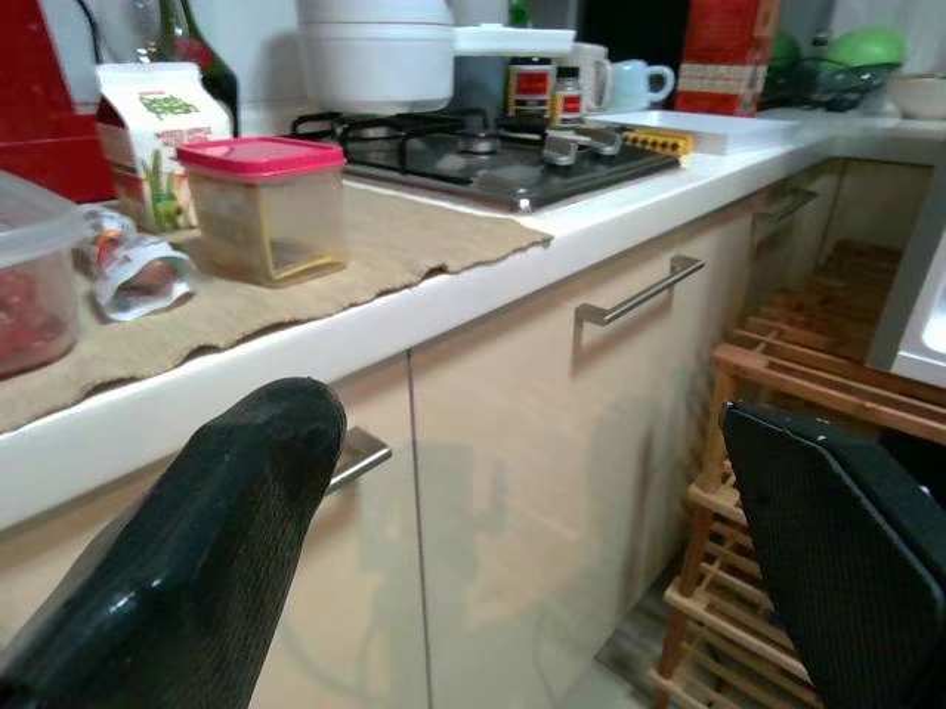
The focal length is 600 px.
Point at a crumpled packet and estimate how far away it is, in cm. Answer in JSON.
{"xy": [132, 265], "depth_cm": 28.2}
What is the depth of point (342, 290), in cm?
32.5
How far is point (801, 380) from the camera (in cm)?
57.2
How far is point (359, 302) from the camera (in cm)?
31.3
